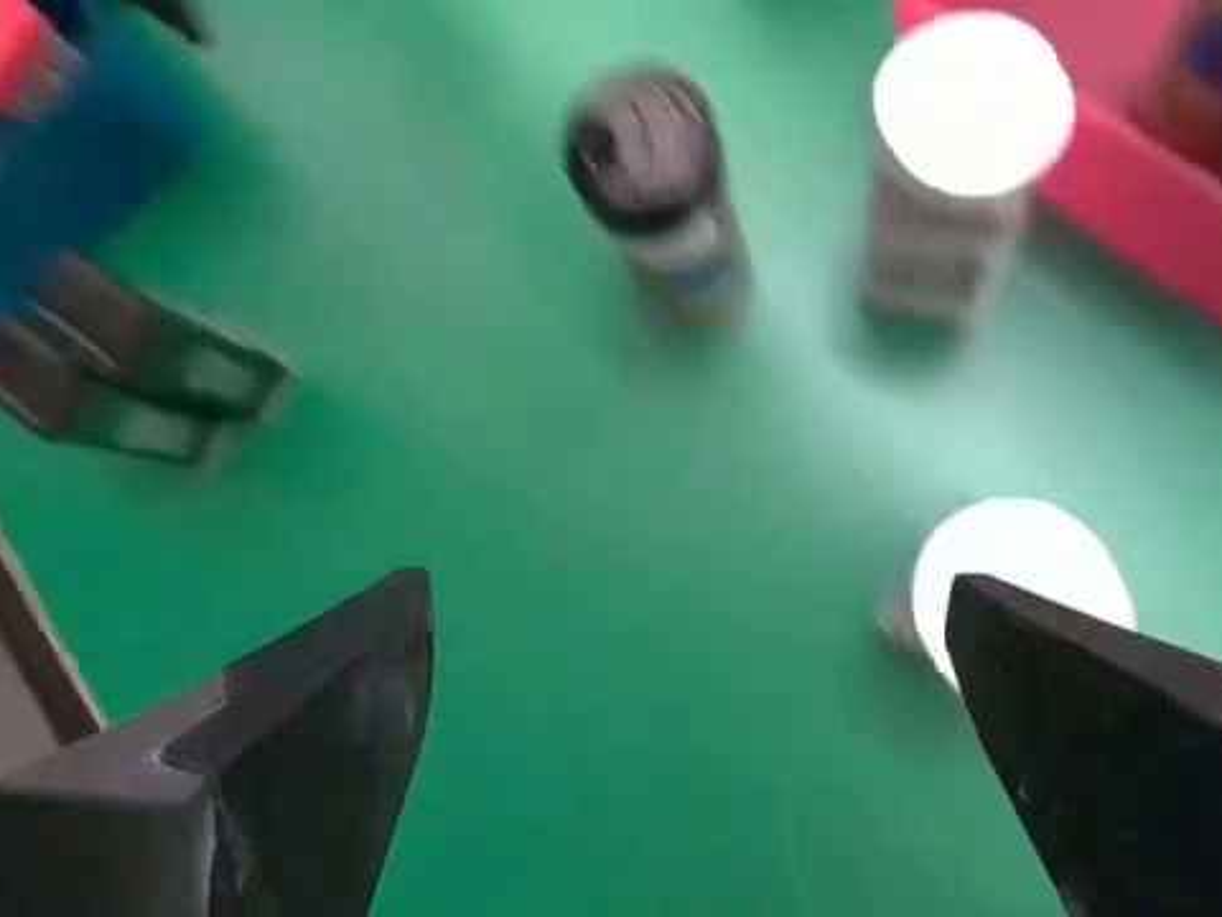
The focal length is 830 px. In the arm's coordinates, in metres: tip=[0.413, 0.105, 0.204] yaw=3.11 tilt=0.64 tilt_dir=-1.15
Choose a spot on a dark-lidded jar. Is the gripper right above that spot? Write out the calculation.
Dark-lidded jar: at (645, 166)
Going straight down, the gripper lands at: (819, 623)
Offset right in the picture ≈ -0.033 m
Offset up in the picture ≈ 0.121 m
Picture right, in the arm's axes = (cos(yaw), sin(yaw)) = (cos(3.11), sin(3.11)) = (-1.000, 0.032)
Picture up, in the arm's axes = (-sin(yaw), cos(yaw)) = (-0.032, -1.000)
Move = offset right × picture right + offset up × picture up = -0.033 × (-1.000, 0.032) + 0.121 × (-0.032, -1.000) = (0.029, -0.122) m
New position = tip + move = (0.413, 0.105) + (0.029, -0.122) = (0.442, -0.017) m
Distance to move = √(0.029² + (-0.122)²) = 0.125 m
Lined up (within 0.02 m)? 0.125 ≥ 0.02, so no
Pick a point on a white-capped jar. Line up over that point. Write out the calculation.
White-capped jar: at (973, 87)
Going straight down, the gripper lands at: (819, 623)
Offset right in the picture ≈ 0.052 m
Offset up in the picture ≈ 0.131 m
Picture right, in the arm's axes = (cos(yaw), sin(yaw)) = (cos(3.11), sin(3.11)) = (-1.000, 0.032)
Picture up, in the arm's axes = (-sin(yaw), cos(yaw)) = (-0.032, -1.000)
Move = offset right × picture right + offset up × picture up = 0.052 × (-1.000, 0.032) + 0.131 × (-0.032, -1.000) = (-0.056, -0.129) m
New position = tip + move = (0.413, 0.105) + (-0.056, -0.129) = (0.357, -0.024) m
Distance to move = √((-0.056)² + (-0.129)²) = 0.141 m
Lined up before the move (within 0.02 m)? 0.141 ≥ 0.02, so no
